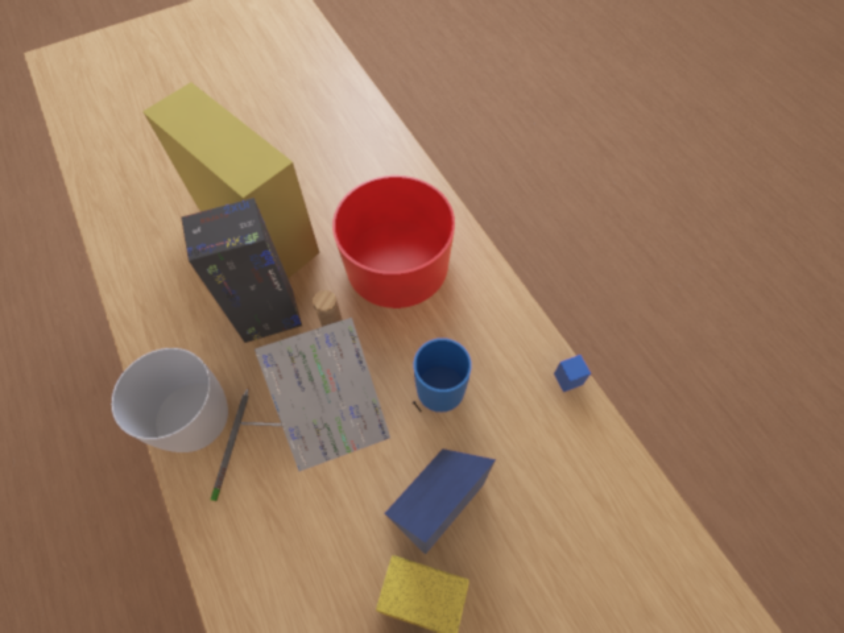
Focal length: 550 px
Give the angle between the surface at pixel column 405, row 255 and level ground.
0 degrees
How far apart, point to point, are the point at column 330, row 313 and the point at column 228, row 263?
0.15 m
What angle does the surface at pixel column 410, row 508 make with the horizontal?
63 degrees
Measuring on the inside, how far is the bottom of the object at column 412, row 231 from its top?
0.10 m
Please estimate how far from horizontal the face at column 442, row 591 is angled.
0 degrees
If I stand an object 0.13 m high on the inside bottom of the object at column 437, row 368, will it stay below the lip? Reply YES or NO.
NO
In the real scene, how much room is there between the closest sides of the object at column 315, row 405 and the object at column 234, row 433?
0.03 m
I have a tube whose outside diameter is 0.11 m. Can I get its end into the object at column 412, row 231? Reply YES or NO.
YES
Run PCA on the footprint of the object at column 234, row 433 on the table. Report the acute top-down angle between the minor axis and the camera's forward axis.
82 degrees
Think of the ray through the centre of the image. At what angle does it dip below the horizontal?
62 degrees
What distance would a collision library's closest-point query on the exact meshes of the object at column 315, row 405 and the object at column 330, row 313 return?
0.03 m
